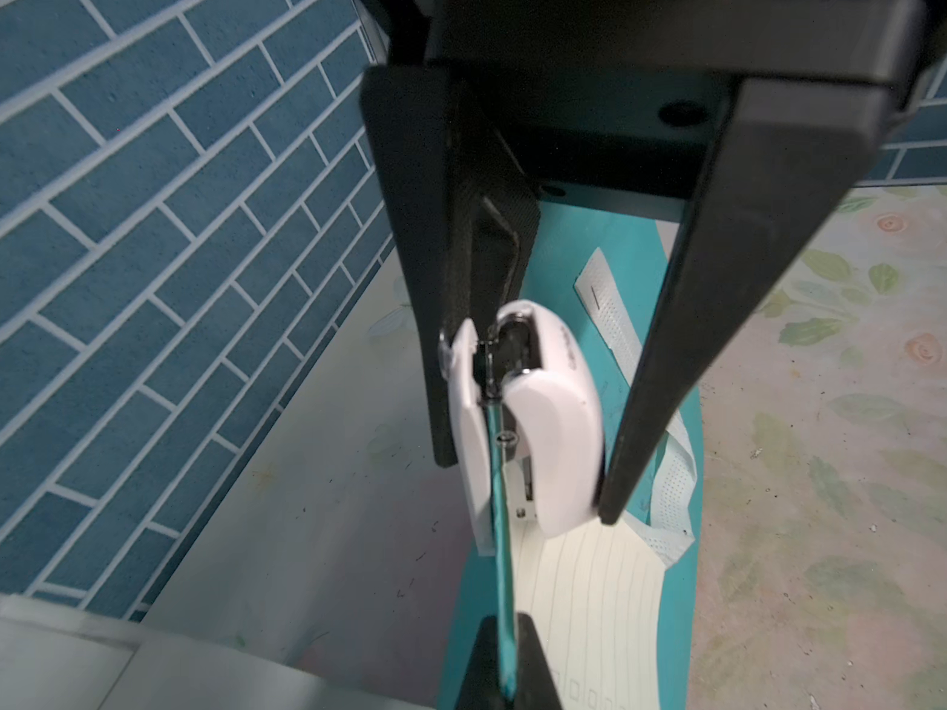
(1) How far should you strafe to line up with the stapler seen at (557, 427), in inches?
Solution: 0.4 in right
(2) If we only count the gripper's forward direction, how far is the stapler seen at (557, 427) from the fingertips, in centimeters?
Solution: 1.3 cm
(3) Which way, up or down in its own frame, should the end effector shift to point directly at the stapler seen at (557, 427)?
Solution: up
